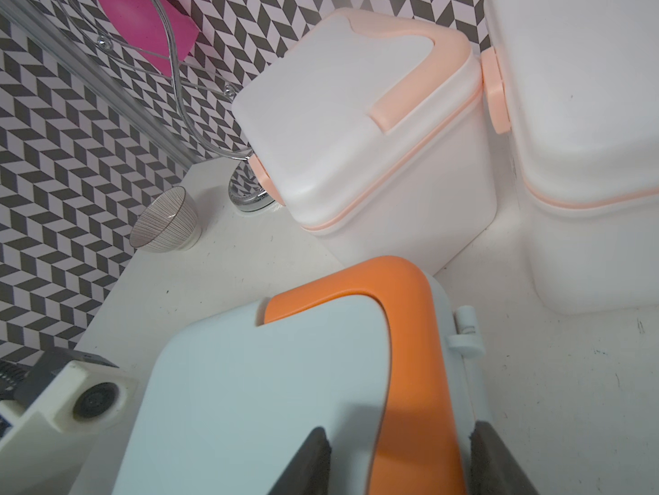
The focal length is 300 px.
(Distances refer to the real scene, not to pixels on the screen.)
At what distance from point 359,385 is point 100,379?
7.14 inches

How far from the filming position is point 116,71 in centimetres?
66.3

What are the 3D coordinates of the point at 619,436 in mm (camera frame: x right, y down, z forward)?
(175, 107, 150)

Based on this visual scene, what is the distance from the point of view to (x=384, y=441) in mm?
77

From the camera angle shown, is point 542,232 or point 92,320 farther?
point 92,320

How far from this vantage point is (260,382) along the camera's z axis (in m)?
0.121

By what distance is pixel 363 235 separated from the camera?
21.7 cm

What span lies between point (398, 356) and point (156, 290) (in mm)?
538

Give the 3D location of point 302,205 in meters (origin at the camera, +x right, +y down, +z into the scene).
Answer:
(-0.014, -0.023, 0.193)

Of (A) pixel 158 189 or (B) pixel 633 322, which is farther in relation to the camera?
(A) pixel 158 189

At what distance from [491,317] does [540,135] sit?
0.499 feet

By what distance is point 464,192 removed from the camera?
0.779 ft

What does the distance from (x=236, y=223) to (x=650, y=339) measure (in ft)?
1.667

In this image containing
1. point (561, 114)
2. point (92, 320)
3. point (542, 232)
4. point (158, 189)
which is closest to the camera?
point (561, 114)

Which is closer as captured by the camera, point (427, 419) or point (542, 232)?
point (427, 419)

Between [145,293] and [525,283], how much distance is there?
561 millimetres

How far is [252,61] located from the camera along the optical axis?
1.772 ft

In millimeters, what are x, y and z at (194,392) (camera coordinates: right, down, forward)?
(-60, 62, 147)

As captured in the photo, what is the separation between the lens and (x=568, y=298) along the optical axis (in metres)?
0.182

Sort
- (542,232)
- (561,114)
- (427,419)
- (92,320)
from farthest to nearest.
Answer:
(92,320) > (542,232) > (561,114) > (427,419)

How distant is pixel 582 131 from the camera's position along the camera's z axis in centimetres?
10.6

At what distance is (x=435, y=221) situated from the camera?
24.1cm

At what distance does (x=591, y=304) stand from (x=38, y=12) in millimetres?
859
